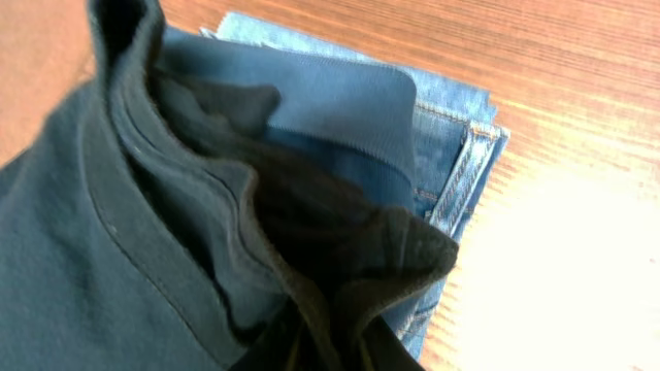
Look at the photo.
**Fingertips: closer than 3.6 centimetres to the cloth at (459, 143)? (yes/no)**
no

